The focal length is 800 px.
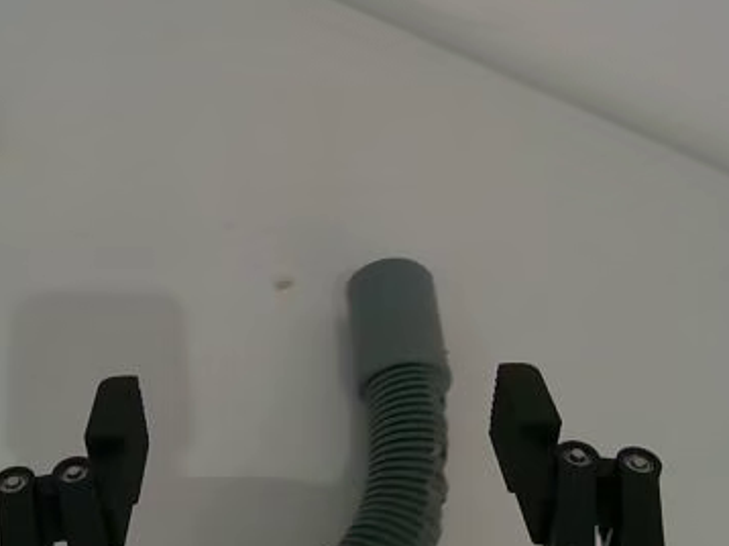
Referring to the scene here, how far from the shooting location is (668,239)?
301mm

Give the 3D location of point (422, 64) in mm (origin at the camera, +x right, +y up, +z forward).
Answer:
(22, 83, 326)

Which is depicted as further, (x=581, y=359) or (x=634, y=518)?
(x=581, y=359)

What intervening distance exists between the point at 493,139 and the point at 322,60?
72mm

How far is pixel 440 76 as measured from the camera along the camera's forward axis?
324 millimetres

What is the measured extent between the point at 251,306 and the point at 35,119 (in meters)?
0.099

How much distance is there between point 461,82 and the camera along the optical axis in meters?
0.324

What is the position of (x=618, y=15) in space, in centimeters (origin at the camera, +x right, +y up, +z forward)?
(9.9, 10.1, 33.0)

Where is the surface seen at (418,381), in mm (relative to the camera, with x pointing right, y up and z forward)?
(14, -29, 214)

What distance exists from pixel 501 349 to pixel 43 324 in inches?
5.41

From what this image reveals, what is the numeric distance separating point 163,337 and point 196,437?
3.2 cm

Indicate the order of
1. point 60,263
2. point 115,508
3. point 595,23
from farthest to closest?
point 595,23 → point 60,263 → point 115,508

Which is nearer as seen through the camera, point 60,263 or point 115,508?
point 115,508

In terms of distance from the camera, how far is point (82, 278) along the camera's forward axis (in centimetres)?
23.0

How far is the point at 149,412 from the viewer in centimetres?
21.2

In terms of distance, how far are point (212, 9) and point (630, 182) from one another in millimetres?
174

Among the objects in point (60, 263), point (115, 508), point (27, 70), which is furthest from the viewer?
point (27, 70)

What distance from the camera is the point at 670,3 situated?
321 millimetres

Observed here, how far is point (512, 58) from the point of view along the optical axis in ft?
1.135

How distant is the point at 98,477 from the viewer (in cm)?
14.4

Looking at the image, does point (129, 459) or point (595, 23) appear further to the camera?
point (595, 23)

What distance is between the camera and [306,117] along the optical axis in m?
0.292

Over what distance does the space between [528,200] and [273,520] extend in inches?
5.94
